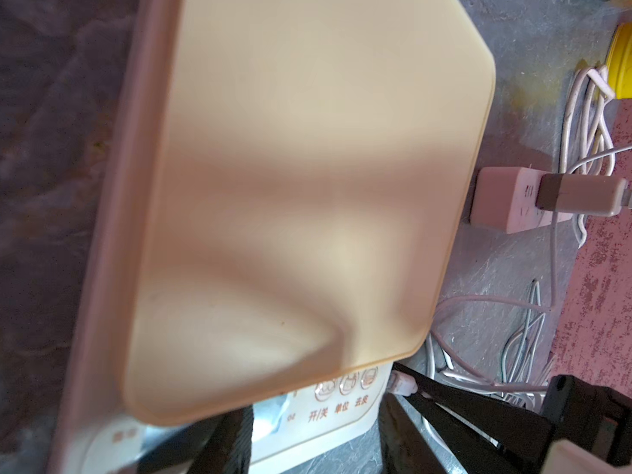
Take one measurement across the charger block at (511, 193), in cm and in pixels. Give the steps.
True size ≈ 4.4 cm
Edges: (511, 167), (511, 233)
Size in pixels = 233 − 167 = 66 px
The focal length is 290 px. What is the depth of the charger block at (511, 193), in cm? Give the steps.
Depth = focal length × true size ÷ size in pixels = 290 × 4.4 ÷ 66 = 19.3 cm
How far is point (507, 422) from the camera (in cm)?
14.5
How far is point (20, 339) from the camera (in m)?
0.071
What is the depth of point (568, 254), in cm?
55.4
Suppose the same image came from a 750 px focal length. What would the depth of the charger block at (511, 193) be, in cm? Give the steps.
Depth = focal length × true size ÷ size in pixels = 750 × 4.4 ÷ 66 = 50.0 cm
